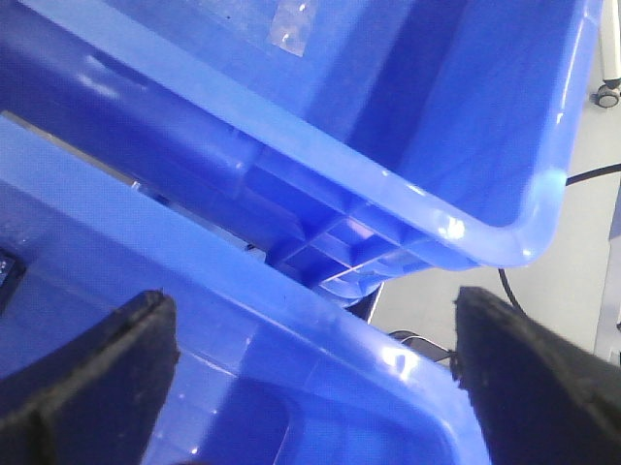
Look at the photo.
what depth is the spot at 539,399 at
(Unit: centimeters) 8.3
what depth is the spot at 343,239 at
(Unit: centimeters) 22.3
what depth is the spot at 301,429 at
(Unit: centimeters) 25.6
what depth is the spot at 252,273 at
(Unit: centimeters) 13.4
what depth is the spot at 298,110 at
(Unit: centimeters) 33.7
